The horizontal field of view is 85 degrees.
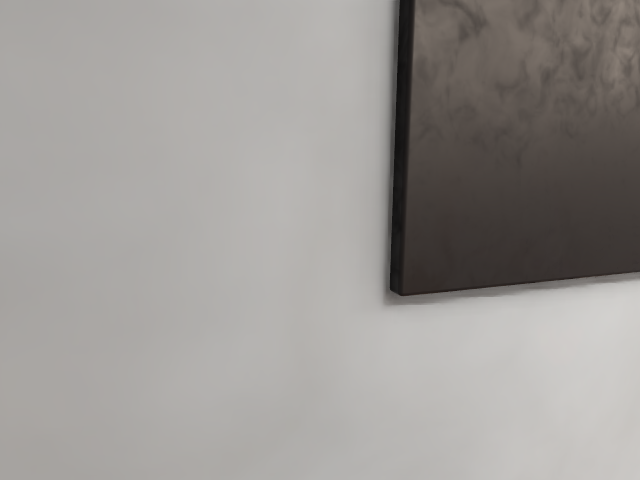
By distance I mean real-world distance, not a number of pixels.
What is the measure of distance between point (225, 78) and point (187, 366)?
0.964 feet

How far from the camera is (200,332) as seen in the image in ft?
1.194

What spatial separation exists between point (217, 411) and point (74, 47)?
37.5 cm

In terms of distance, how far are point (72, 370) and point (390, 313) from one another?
340 millimetres

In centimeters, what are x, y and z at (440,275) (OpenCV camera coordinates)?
(14.3, 4.2, 41.4)

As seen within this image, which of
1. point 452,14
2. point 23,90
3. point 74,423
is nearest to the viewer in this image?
point 23,90

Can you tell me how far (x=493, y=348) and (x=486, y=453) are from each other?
0.166 meters

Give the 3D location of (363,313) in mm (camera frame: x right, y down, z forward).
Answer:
(52, 89, 419)

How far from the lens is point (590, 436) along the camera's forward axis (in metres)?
0.584

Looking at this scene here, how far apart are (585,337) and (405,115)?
464 millimetres

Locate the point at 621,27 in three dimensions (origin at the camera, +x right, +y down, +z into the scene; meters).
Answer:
(0.382, -0.269, 0.441)

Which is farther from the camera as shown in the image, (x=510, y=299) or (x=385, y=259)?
(x=510, y=299)

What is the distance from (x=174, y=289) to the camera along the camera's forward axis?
0.350m

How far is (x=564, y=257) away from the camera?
0.470 meters

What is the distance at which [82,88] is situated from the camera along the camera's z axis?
0.991ft

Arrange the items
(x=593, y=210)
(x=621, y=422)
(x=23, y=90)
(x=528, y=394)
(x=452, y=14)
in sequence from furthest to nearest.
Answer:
1. (x=621, y=422)
2. (x=528, y=394)
3. (x=593, y=210)
4. (x=452, y=14)
5. (x=23, y=90)

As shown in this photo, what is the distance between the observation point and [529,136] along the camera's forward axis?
1.388 feet

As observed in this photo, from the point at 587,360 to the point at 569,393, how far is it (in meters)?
0.060

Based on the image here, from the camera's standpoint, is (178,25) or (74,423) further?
(74,423)

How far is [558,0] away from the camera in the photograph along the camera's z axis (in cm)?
40.6

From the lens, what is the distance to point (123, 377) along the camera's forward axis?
348mm

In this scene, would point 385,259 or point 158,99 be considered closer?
point 158,99

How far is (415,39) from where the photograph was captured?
36.1 centimetres
